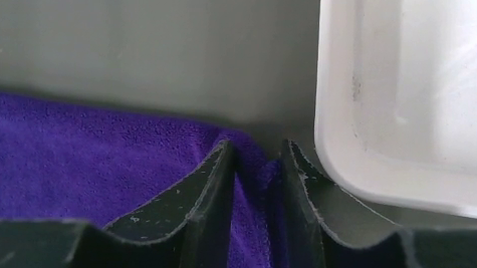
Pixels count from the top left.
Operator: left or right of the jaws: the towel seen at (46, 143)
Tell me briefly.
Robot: Relative to the gripper, the towel seen at (46, 143) is on the left.
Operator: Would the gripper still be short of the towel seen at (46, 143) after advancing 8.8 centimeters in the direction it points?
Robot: no
